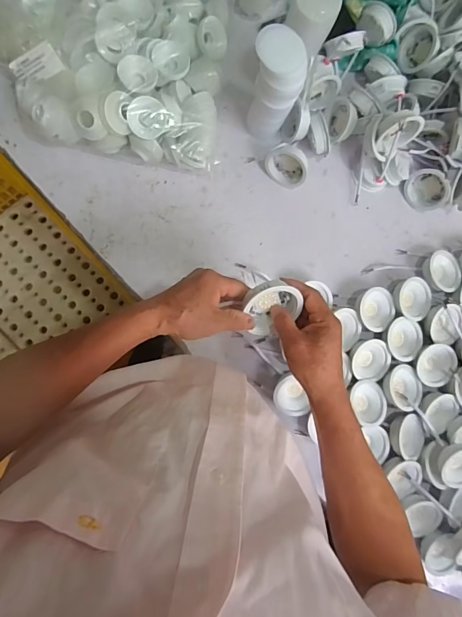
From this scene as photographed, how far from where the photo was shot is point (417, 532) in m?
0.620

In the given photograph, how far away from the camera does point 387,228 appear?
2.144ft

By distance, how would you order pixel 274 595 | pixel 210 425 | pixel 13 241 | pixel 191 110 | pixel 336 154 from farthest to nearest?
pixel 13 241, pixel 336 154, pixel 191 110, pixel 210 425, pixel 274 595

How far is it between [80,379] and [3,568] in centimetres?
18.9

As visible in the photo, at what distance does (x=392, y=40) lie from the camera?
627mm

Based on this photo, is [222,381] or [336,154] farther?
[336,154]

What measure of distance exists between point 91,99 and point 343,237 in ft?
1.485

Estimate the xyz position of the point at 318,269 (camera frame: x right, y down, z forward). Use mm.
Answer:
(150, -68, 634)

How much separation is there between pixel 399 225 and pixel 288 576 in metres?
0.590

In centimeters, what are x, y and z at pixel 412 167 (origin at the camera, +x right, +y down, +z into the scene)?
(31.8, -24.7, 63.9)

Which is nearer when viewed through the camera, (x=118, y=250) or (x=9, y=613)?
(x=9, y=613)

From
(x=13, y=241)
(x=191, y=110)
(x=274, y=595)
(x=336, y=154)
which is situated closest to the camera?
(x=274, y=595)

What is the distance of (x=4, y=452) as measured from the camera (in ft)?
1.122

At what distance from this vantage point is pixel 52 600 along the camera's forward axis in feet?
0.585

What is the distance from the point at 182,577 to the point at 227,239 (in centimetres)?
49.2

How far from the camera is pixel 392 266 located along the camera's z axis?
0.647m

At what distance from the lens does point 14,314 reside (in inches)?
49.82

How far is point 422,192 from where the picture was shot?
64.1 cm

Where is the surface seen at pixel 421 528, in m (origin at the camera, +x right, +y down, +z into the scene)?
(0.307, 0.353, 0.618)

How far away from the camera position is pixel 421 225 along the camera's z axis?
0.663 metres

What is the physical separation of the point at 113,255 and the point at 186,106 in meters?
0.260

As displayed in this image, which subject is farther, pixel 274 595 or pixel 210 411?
pixel 210 411

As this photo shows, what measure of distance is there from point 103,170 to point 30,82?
0.152 metres
